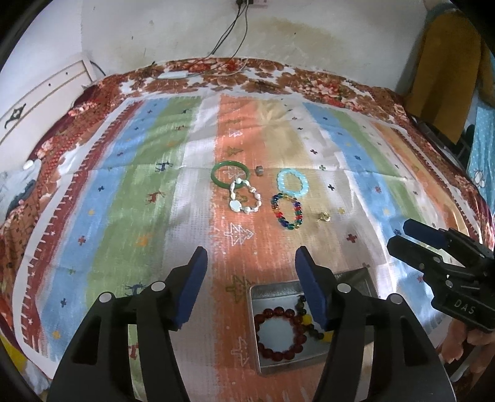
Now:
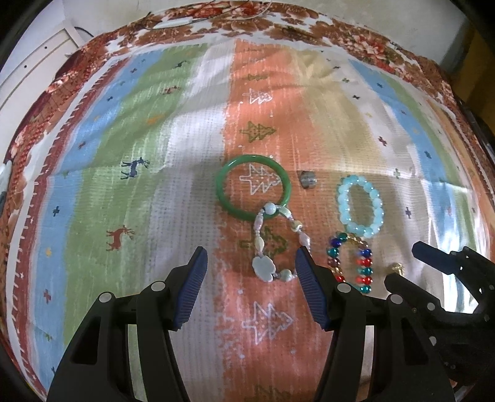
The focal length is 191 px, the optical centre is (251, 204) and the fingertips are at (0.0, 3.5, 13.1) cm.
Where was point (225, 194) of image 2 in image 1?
[215, 178]
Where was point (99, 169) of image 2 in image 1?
[140, 165]
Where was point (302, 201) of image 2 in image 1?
[256, 181]
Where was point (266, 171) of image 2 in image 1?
[237, 169]
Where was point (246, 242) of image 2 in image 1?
[226, 197]
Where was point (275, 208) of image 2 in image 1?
[241, 180]
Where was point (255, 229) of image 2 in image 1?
[231, 190]
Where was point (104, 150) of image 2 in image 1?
[141, 157]
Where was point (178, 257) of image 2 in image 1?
[190, 204]
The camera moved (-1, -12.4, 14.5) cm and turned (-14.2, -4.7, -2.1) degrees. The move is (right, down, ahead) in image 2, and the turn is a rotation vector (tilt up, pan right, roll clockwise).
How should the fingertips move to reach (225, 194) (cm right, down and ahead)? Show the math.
Same point in image 1: (215, 178)
Lens distortion: small
Corrected for the turn = (215, 178) rotated by (14.2, 4.7, 2.1) degrees = (231, 127)
Parallax in y = 127 − 194 = -67 px
Pixels from centre = 127 − 204 = -77 px
Depth = (focal length × move down − pixels from centre × move ahead) / parallax = (191 × (-12.4) − (-77) × 14.5) / (-67) = (-2368.4 − (-1116.5)) / (-67) = -1251.9 / (-67) = 18.7 cm
Right of the camera = (x − centre x) × depth / focal length = (225 − 251) × 18.7 / 191 = -2.5 cm
Down from the camera = (y − centre y) × depth / focal length = (194 − 204) × 18.7 / 191 = -1.0 cm
From the fingertips = (right, down, depth) − fingertips = (-2.5, -1.0, 18.7) − (0.0, 3.5, 13.1) = (-2.5, -4.5, 5.6) cm
Between the fingers? no
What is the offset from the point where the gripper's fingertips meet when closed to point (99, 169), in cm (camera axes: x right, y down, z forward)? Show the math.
Same point in image 1: (140, 165)
Lens distortion: large, but it has little effect on this depth
Corrected for the turn = (140, 165) rotated by (14.2, 4.7, 2.1) degrees = (154, 111)
Parallax in y = 111 − 169 = -58 px
Pixels from centre = 111 − 204 = -93 px
Depth = (focal length × move down − pixels from centre × move ahead) / parallax = (191 × (-12.4) − (-93) × 14.5) / (-58) = (-2368.4 − (-1348.5)) / (-58) = -1019.9 / (-58) = 17.6 cm
Right of the camera ≈ -18.5 cm
Down from the camera ≈ -4.2 cm
From the fingertips = (right, down, depth) − fingertips = (-18.5, -4.2, 17.6) − (0.0, 3.5, 13.1) = (-18.5, -7.7, 4.5) cm
Between the fingers? no
